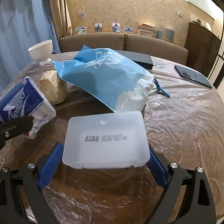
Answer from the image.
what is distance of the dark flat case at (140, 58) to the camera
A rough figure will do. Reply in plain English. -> Approximately 24 cm.
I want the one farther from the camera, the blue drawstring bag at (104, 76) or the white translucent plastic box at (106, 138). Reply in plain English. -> I think the blue drawstring bag.
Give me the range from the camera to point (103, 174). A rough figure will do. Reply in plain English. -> That's 10 cm.
